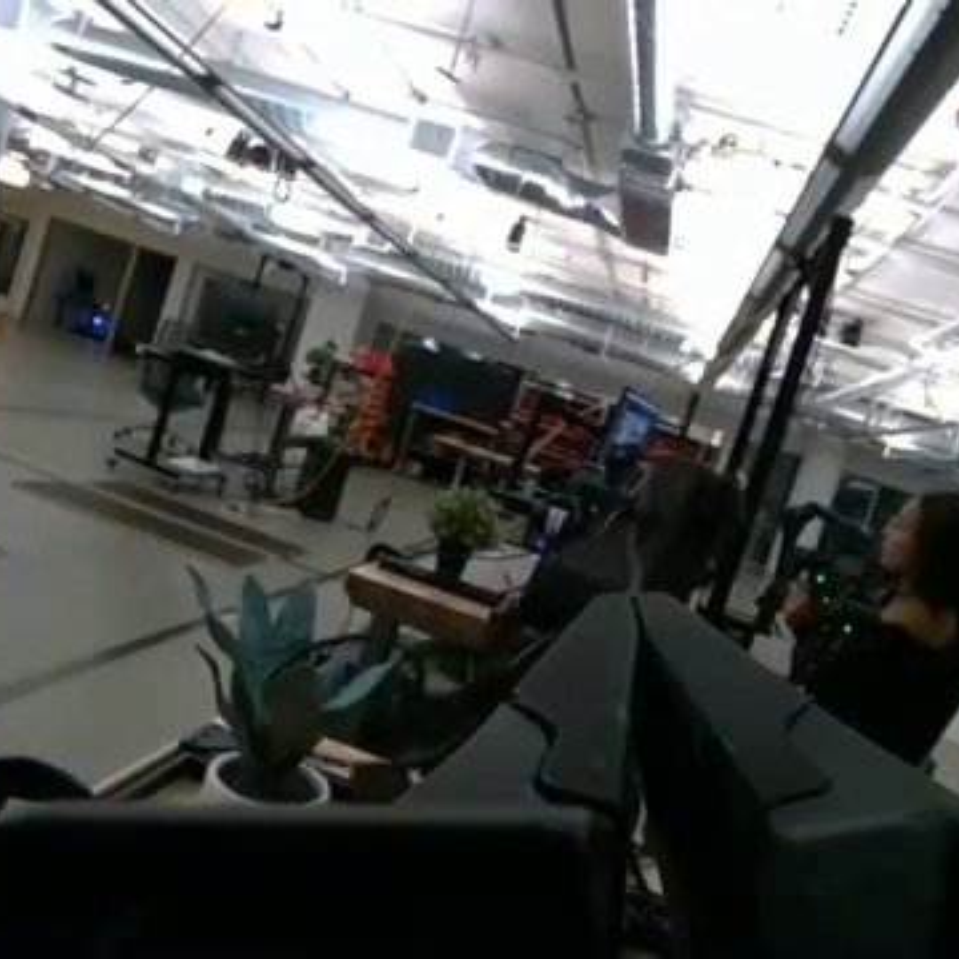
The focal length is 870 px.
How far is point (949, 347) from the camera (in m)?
5.139
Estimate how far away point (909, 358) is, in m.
5.147
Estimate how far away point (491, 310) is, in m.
5.631
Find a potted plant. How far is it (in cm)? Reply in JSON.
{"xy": [281, 701], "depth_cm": 67.7}
